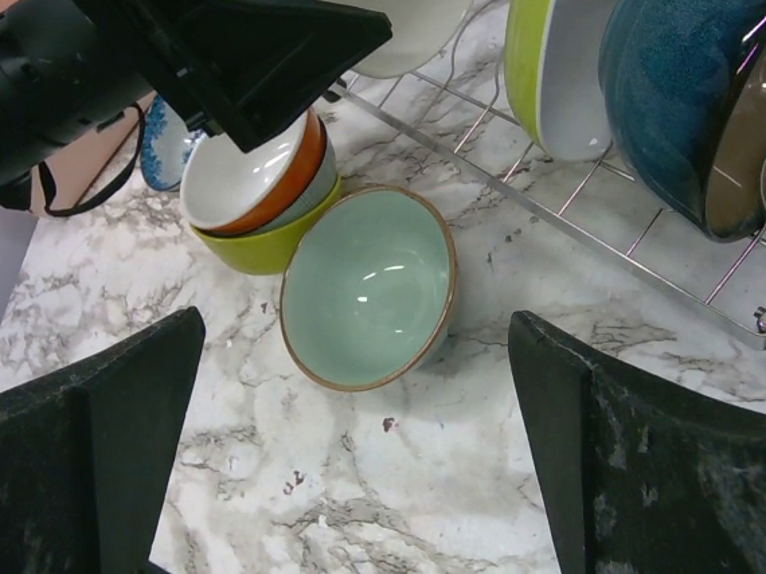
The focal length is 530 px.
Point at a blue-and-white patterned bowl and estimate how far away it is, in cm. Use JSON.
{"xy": [169, 144], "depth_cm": 48.7}
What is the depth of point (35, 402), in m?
0.085
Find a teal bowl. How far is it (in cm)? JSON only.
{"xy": [372, 272], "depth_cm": 35.4}
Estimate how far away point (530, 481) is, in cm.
27.3
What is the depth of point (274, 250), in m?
0.348
